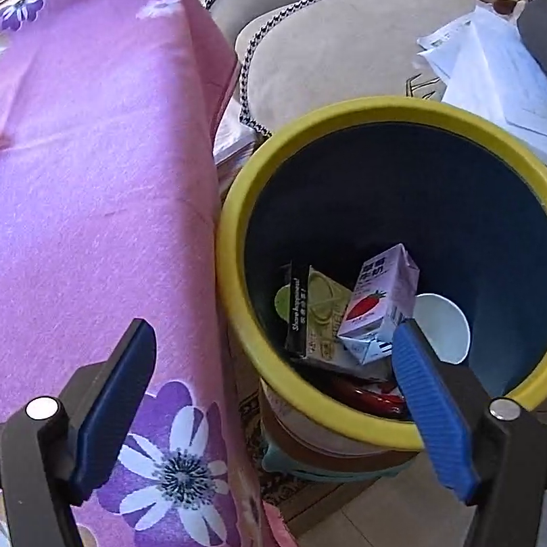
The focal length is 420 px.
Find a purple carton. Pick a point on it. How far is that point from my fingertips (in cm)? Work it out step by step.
Where the fingertips would meet: at (276, 336), depth ~ 12.9 cm
Purple carton: at (383, 297), depth ~ 33.6 cm
Forward = object depth - fingertip depth = 33.6 - 12.9 = 20.7 cm
Right of the fingertips ~ 9.2 cm
Down from the fingertips ~ 2.6 cm
Straight-line distance = sqrt(forward**2 + right**2 + down**2) = sqrt(20.7**2 + 9.2**2 + 2.6**2) = 22.8 cm
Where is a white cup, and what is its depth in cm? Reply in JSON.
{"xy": [439, 318], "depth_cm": 36.0}
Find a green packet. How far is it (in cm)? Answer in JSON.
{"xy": [312, 303], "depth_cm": 32.5}
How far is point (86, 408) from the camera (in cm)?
7.4
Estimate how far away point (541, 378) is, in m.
0.173
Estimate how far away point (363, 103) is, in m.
0.281
